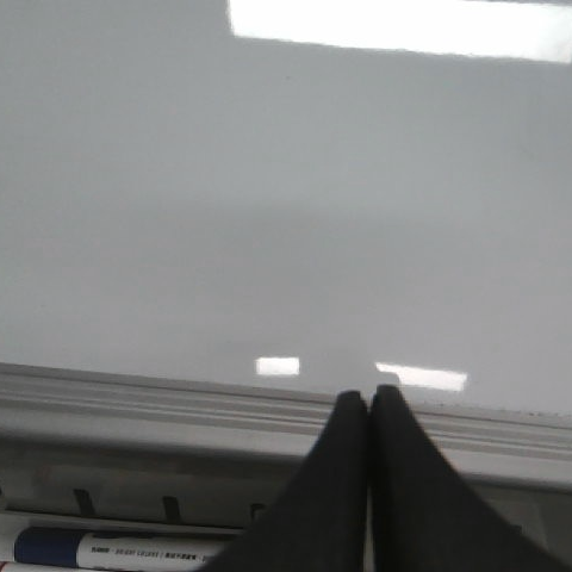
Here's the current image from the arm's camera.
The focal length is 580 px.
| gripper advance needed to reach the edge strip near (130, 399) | 4.7 cm |
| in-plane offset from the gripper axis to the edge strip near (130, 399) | 6.9 cm left, 2.2 cm down |
